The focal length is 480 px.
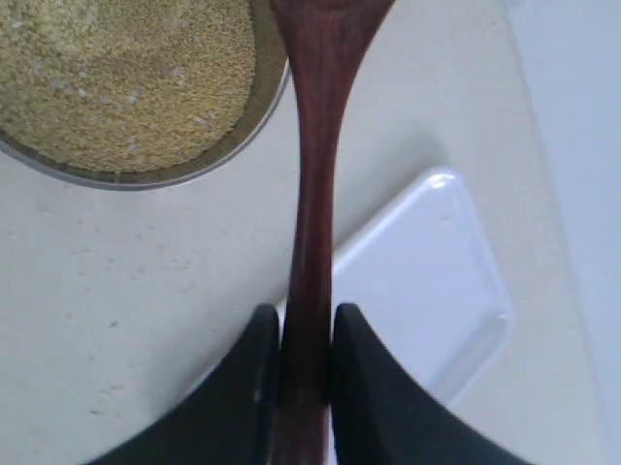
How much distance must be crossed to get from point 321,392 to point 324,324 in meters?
0.014

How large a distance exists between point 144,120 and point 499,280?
33.6 cm

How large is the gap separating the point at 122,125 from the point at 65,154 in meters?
0.026

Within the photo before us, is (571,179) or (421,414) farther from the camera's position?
(571,179)

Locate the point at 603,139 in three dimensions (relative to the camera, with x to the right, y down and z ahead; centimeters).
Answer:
(22.3, -5.5, 36.5)

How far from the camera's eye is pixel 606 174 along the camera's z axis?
0.382 m

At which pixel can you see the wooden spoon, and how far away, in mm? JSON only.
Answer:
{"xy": [312, 146], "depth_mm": 111}

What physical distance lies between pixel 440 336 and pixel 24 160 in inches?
13.21

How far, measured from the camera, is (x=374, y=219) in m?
0.332

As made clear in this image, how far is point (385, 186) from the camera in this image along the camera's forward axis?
1.113ft

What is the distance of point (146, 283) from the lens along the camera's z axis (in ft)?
0.854

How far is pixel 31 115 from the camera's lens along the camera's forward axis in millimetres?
179

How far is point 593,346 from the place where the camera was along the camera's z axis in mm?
525

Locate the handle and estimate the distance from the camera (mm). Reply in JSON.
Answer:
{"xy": [312, 223], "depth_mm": 108}

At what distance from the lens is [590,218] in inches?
16.61

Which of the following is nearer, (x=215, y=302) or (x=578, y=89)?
(x=215, y=302)

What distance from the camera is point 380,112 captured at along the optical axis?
326 millimetres

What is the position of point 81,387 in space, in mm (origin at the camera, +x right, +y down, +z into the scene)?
(-118, 91, 251)

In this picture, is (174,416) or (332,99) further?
(332,99)
